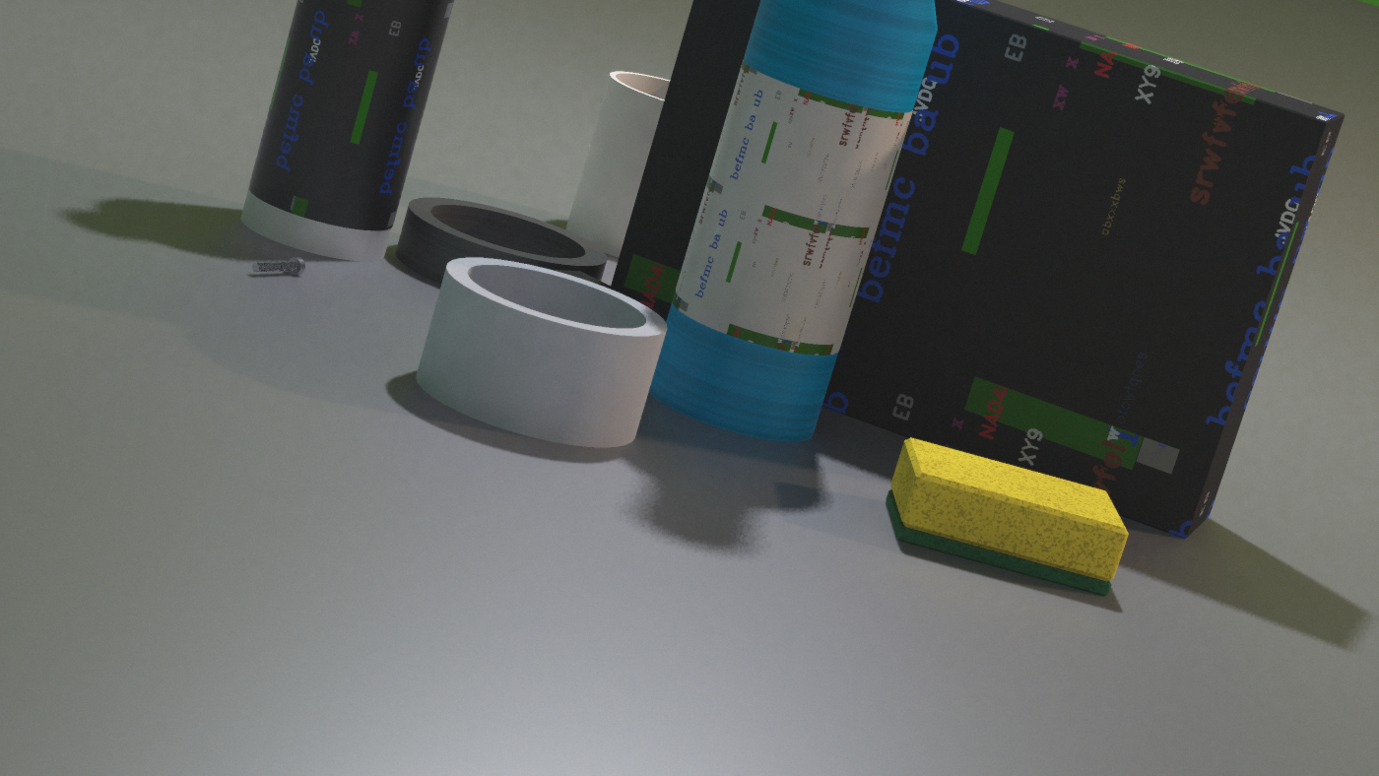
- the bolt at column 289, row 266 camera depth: 148 centimeters
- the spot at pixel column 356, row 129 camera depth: 153 centimeters
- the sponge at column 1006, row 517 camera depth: 135 centimeters
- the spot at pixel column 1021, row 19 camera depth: 149 centimeters
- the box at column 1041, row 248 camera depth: 149 centimeters
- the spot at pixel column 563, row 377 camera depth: 134 centimeters
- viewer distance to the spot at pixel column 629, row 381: 135 centimeters
